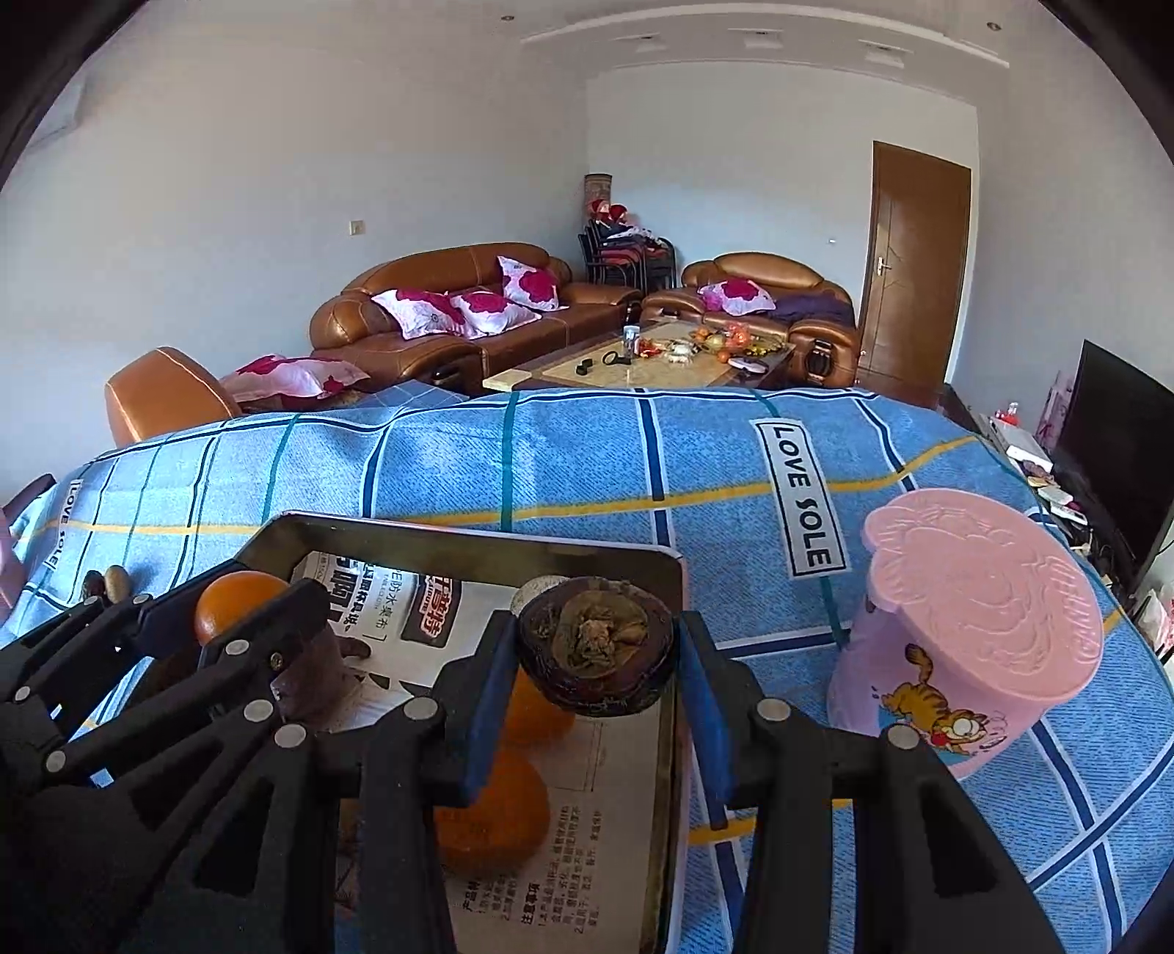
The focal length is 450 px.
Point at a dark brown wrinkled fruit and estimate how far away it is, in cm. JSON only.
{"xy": [596, 641], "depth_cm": 10.6}
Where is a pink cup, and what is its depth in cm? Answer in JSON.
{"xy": [952, 614], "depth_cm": 9.3}
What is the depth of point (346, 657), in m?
0.176
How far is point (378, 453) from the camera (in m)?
0.237
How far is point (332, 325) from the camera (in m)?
1.919
